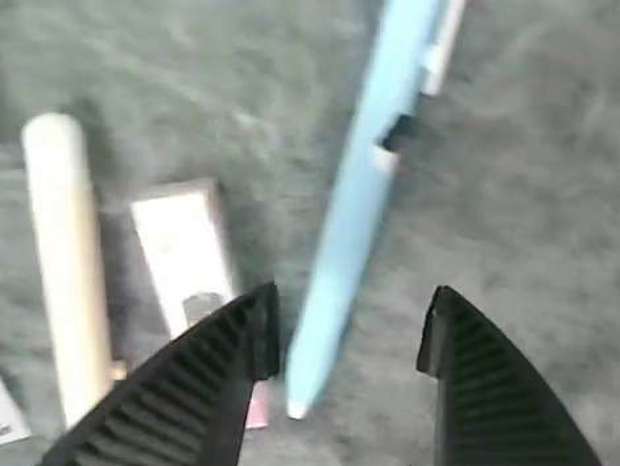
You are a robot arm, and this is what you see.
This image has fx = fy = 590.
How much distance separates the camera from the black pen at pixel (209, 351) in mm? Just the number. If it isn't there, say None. None
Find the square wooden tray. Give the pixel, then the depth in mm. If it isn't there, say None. None
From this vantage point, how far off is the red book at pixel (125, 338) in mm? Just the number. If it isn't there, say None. None
